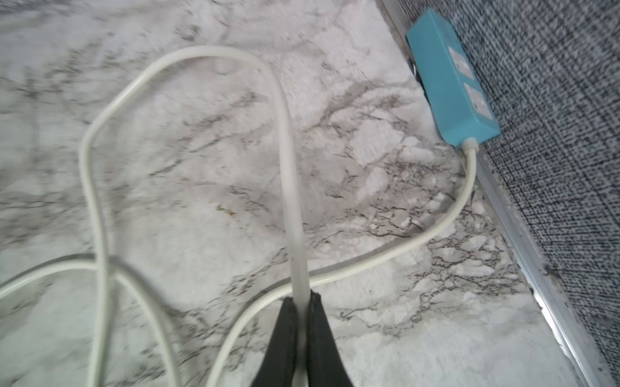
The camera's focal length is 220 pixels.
To point right at the blue power strip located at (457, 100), the image-frame shift for the gripper is up.
Compared with the fingertips, the blue power strip sits off to the side by 147 mm to the right.
Along the gripper's pointing direction, the blue power strip lies ahead of the fingertips by 167 mm.
